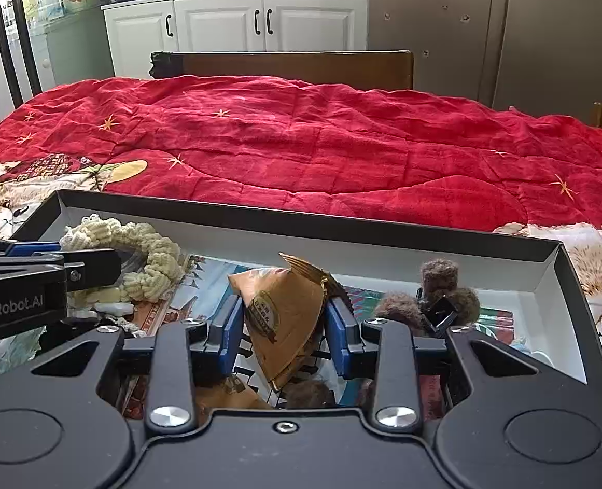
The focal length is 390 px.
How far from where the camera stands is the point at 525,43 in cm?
95.3

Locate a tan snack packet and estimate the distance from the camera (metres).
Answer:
(288, 309), 0.133 metres

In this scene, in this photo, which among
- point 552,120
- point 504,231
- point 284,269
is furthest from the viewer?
point 552,120

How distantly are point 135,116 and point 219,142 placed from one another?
12.8 centimetres

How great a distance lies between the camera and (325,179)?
296 mm

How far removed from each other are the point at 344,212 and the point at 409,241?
7.0 cm

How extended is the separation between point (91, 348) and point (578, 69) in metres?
1.429

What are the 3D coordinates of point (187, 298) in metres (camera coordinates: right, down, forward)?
(-0.061, 0.030, 0.202)

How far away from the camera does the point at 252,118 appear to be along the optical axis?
1.217ft

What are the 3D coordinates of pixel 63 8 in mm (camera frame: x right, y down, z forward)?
(-1254, -1220, 1466)

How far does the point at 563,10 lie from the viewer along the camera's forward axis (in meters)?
0.836

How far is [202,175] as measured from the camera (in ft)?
0.998

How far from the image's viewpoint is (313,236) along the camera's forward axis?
8.20 inches

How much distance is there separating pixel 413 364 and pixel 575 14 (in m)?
1.358

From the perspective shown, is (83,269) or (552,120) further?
(552,120)

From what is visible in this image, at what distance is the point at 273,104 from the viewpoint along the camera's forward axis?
15.47 inches

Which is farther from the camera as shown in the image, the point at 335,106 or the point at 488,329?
the point at 335,106

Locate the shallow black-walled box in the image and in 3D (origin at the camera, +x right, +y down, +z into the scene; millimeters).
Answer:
(562, 257), at (144, 11, 177)

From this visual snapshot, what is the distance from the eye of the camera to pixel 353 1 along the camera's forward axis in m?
1.319
